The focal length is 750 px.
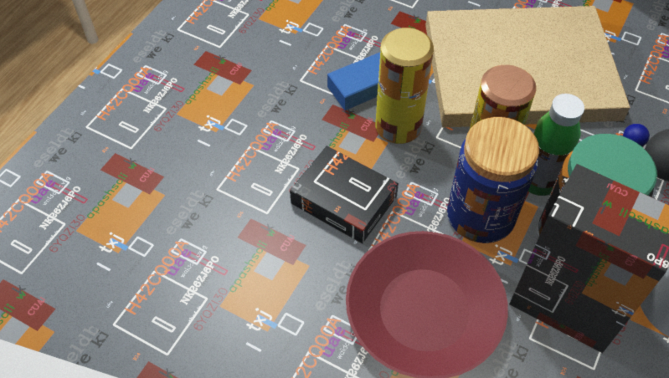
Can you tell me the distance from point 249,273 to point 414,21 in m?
0.405

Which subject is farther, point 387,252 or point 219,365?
point 387,252

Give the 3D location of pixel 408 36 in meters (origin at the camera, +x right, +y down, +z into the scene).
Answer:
(0.074, -0.154, 0.754)

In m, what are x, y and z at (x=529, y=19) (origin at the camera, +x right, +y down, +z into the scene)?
(0.240, -0.208, 0.922)

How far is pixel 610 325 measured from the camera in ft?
2.184

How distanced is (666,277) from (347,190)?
0.314 metres

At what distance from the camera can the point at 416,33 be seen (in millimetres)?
756

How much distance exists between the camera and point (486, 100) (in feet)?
2.362

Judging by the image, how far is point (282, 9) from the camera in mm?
968

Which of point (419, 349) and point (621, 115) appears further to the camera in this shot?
point (621, 115)

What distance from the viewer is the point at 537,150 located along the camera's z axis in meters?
0.686

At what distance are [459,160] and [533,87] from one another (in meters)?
0.102

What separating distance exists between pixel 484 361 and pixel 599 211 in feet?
0.630

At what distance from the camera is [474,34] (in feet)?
2.978

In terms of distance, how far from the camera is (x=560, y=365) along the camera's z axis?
2.305 ft

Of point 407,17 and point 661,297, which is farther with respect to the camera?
point 407,17

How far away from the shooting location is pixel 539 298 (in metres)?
0.698
